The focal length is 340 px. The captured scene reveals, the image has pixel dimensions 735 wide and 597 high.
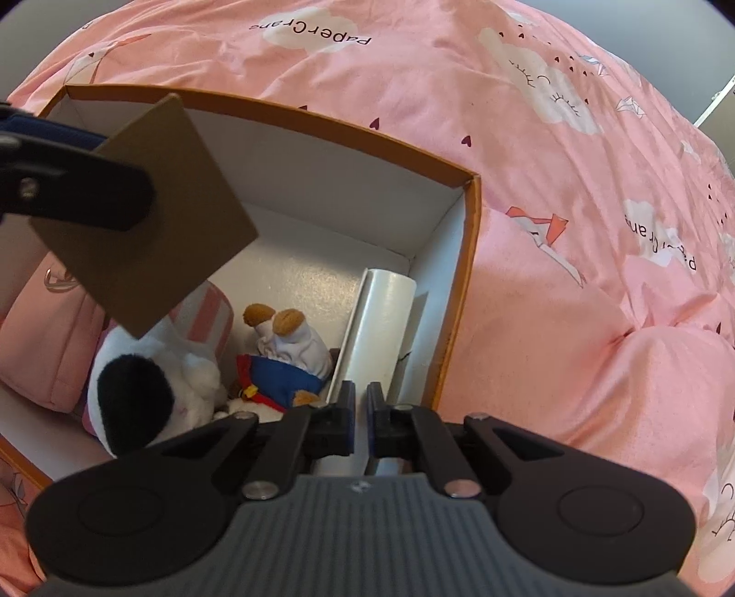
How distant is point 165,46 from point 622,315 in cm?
57.0

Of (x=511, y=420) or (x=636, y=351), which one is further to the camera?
(x=636, y=351)

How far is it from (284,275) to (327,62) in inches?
10.81

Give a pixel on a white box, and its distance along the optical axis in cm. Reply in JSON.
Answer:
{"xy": [381, 316], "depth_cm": 17.6}

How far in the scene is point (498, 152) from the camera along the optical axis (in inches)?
11.68

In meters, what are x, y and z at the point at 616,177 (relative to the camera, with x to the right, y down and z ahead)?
(0.349, -0.181, 0.351)

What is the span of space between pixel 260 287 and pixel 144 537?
0.673 ft

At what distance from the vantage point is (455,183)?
6.60 inches

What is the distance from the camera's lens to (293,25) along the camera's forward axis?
32.5 centimetres

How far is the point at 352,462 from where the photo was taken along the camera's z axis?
0.120 metres

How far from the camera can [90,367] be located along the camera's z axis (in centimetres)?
18.2

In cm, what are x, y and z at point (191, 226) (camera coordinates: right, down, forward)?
(-5.5, -2.7, 9.9)

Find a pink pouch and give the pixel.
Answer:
(55, 340)

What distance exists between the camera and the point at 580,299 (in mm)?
208

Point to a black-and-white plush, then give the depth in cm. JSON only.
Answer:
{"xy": [142, 394], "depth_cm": 11.3}

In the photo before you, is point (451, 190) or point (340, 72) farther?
point (340, 72)

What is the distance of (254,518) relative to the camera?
0.047 metres

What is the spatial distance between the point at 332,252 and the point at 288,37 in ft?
1.036

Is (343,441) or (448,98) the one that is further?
(448,98)

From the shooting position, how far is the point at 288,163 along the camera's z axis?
19.1 cm
